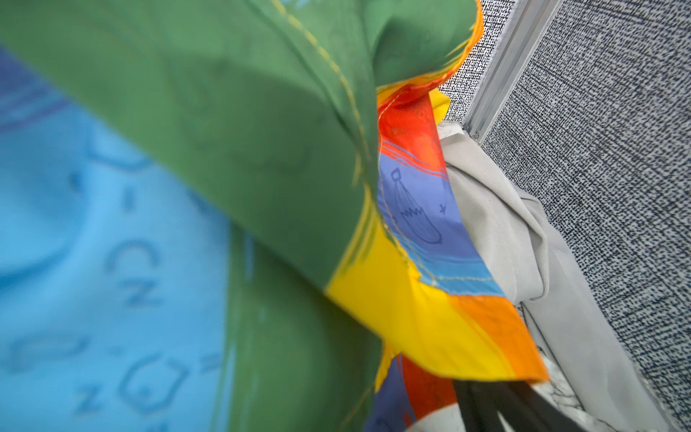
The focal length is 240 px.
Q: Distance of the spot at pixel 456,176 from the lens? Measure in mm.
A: 187 mm.
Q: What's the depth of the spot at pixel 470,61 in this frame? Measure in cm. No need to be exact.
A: 40 cm.
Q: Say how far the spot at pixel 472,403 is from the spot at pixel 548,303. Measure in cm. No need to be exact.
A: 17 cm.
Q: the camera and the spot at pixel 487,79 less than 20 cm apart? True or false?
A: False.
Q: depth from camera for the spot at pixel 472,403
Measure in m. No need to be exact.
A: 0.08 m.
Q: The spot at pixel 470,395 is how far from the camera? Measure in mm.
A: 77 mm.
